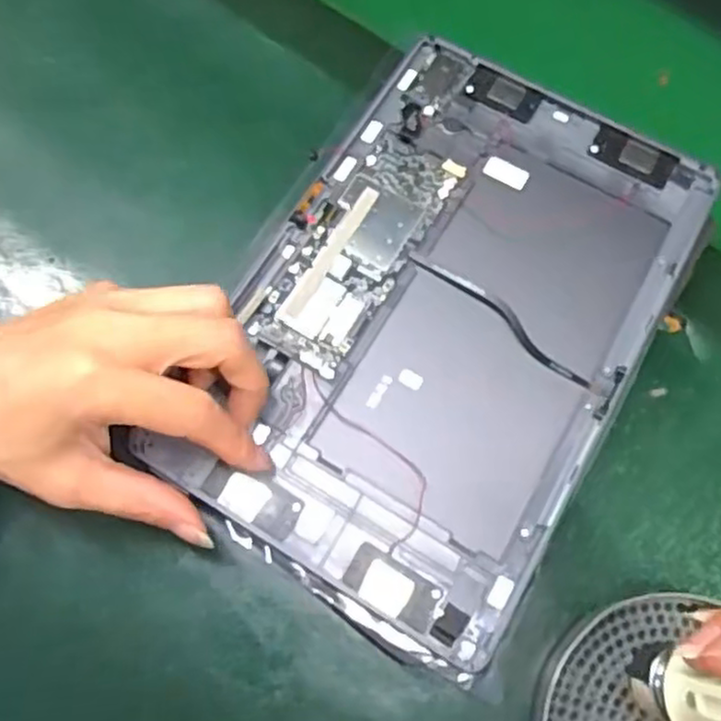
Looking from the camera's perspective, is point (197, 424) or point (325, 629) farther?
point (325, 629)

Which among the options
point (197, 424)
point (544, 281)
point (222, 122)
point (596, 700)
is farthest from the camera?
point (222, 122)

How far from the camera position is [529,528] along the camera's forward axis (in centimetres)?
29.6

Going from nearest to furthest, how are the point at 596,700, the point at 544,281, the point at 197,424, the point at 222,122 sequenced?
the point at 197,424 < the point at 596,700 < the point at 544,281 < the point at 222,122

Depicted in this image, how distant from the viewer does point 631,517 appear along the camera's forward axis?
1.075ft

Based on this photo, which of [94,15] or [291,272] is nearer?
[291,272]

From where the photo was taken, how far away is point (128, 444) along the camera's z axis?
296 mm

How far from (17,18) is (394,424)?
1.068 feet

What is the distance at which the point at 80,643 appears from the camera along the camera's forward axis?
0.992 ft

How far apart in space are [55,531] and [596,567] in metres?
0.24

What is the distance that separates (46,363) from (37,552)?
0.368ft

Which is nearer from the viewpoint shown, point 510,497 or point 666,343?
point 510,497

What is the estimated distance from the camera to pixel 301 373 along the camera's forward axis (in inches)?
12.40

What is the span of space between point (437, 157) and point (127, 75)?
0.595 ft

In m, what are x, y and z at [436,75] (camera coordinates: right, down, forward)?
(0.039, -0.146, 0.363)

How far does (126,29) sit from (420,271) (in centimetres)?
22.6

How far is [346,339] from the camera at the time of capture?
320 millimetres

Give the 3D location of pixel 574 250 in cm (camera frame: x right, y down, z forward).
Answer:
(9.8, -5.1, 33.0)

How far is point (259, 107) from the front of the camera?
38.1cm

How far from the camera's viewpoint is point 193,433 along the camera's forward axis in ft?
0.86

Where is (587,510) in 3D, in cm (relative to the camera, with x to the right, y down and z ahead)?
(10.0, 6.6, 32.6)

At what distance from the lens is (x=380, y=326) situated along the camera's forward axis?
32.3 centimetres

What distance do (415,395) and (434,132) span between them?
0.14 m
